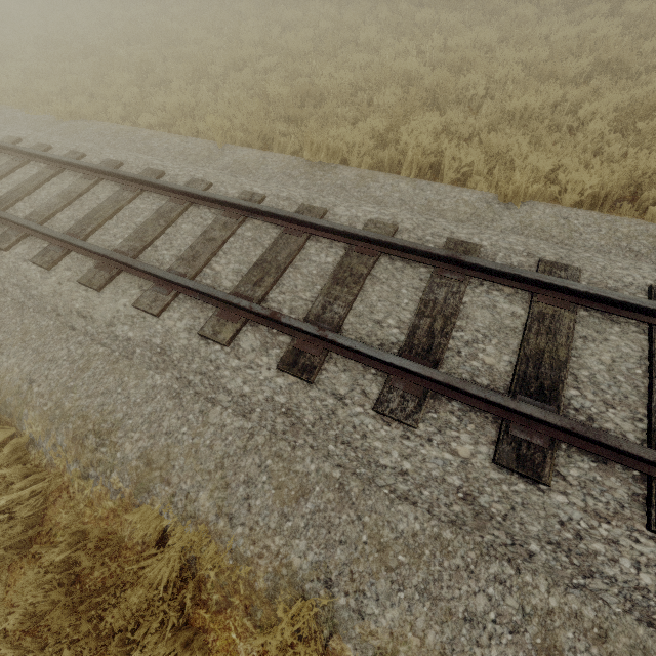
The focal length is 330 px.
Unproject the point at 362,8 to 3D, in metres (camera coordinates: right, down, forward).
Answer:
(1.12, -10.39, 10.67)

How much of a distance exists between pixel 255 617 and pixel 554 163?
691cm

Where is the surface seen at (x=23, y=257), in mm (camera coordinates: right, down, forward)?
(-4598, -1059, 4945)

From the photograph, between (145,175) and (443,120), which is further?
(443,120)

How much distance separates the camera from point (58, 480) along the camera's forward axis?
360 centimetres

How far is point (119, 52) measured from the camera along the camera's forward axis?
11031 millimetres

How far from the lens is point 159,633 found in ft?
8.92

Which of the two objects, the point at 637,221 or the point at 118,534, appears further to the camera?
the point at 637,221

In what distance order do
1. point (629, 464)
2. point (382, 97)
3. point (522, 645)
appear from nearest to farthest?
point (522, 645) < point (629, 464) < point (382, 97)

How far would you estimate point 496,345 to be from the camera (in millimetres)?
3348

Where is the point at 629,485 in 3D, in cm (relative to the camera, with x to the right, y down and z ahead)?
(237, 123, 257)

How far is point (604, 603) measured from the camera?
7.64 feet

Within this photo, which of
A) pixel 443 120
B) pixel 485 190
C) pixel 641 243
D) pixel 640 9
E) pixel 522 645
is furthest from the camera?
pixel 640 9

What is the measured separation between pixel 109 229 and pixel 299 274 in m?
3.32

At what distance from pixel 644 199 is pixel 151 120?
1013cm

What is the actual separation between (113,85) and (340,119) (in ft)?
23.6

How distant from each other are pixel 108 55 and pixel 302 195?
10756 mm

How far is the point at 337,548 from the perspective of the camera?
2670 millimetres

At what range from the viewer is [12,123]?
821 centimetres

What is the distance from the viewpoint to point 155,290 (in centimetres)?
419

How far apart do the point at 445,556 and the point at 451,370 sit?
1.56 metres

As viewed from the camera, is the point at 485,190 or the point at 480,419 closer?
the point at 480,419

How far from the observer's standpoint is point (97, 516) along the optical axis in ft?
11.2
